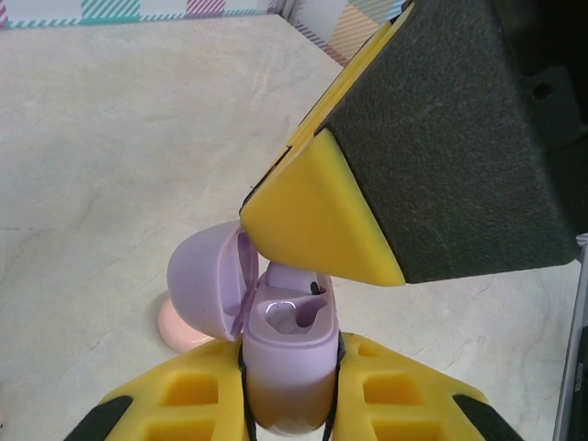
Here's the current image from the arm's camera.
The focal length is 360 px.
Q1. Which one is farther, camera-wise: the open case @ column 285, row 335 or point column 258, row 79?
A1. point column 258, row 79

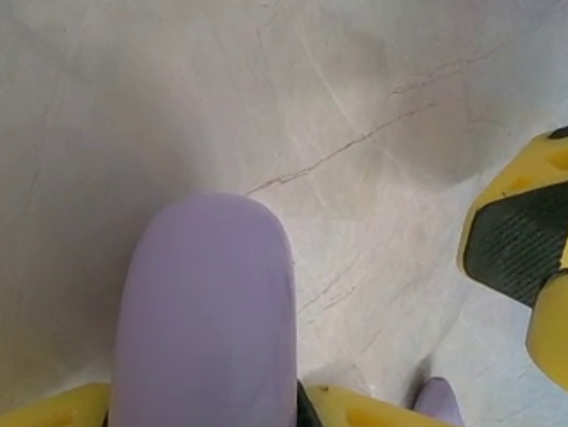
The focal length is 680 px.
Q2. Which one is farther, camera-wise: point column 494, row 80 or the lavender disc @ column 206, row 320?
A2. point column 494, row 80

